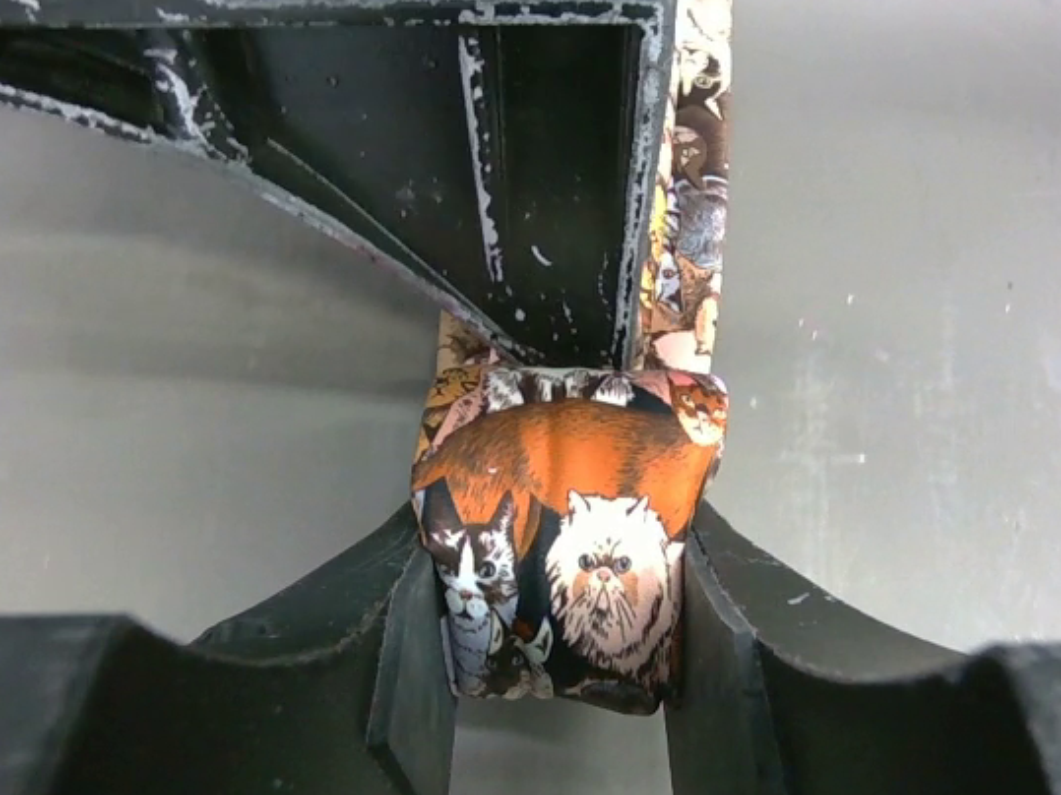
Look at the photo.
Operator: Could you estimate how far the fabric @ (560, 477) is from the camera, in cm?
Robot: 10.2cm.
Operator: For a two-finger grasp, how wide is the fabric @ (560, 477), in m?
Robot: 0.036m.
